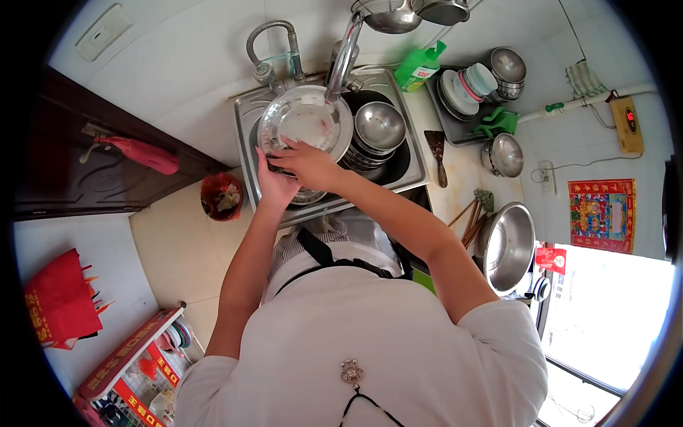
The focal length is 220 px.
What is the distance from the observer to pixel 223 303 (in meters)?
0.303

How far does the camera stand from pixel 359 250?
1.328 ft

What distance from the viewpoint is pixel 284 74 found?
1.673 feet

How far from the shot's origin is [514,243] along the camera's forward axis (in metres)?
0.776

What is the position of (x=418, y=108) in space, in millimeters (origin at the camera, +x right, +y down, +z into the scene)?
(250, -364, 683)

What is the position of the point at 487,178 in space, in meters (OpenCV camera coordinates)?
(0.590, -0.140, 0.776)

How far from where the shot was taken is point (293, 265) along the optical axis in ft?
1.257

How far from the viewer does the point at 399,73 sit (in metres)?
0.603

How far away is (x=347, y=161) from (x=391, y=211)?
380mm

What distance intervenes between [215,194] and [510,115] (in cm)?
159.9

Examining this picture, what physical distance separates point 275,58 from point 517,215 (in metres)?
1.033

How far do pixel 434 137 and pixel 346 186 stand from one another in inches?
19.79

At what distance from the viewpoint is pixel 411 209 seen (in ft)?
1.154

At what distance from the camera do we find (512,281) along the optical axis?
27.51 inches

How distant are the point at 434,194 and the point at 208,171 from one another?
1.256 meters

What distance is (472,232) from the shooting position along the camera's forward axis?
0.746 m

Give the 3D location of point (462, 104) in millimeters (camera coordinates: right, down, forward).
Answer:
(435, -405, 673)

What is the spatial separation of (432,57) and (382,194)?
463mm
